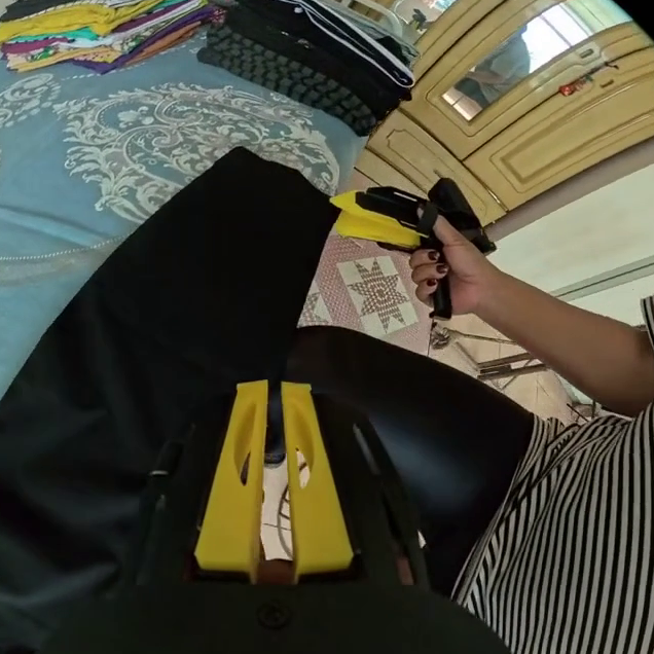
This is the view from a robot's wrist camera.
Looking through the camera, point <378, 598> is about 4.0 centimeters away.
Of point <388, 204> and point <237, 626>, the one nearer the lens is point <237, 626>.
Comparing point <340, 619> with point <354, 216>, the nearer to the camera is point <340, 619>.
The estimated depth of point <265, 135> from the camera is 41.7 centimeters.
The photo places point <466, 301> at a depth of 37.6 centimeters.
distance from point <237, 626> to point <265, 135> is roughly 53.7 centimeters
